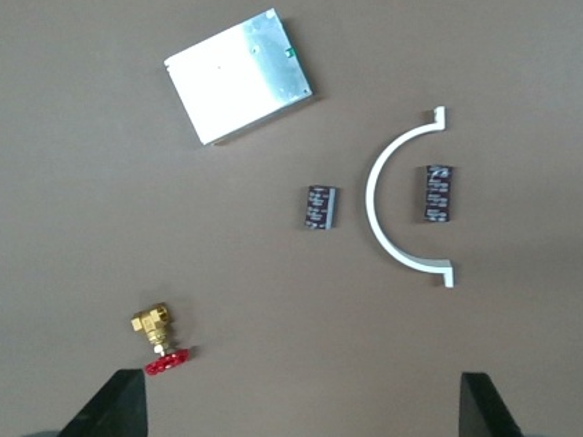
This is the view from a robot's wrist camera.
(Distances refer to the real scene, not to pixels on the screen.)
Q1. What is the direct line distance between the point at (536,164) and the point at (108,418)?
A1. 56.2cm

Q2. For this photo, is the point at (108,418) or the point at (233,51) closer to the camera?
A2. the point at (108,418)

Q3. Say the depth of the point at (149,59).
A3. 61.6cm

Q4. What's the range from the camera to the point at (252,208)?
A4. 62.5cm

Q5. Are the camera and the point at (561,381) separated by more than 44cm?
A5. yes

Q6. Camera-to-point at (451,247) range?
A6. 60.4cm

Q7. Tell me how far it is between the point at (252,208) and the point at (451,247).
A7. 23.3cm

